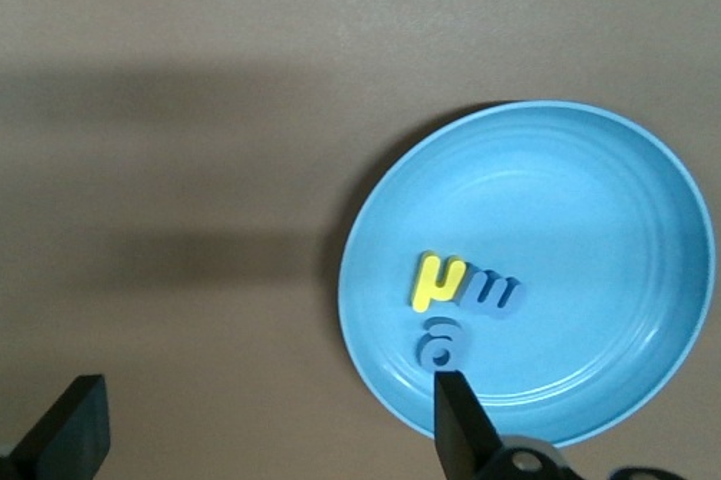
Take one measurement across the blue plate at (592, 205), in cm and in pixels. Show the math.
Physical size: about 19.4 cm
Edge pixels: (341, 257), (712, 285)
Size in the image = sqrt((712 - 341)^2 + (285 - 257)^2) = 372 px
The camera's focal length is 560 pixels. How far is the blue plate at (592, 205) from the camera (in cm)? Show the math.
Depth = focal length * physical size / size in the image = 560 * 19.4 / 372 = 29.2 cm
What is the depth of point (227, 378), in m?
0.32
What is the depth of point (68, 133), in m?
0.29
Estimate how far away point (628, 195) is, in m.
0.29
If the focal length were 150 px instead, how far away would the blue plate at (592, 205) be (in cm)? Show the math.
Depth = focal length * physical size / size in the image = 150 * 19.4 / 372 = 7.8 cm
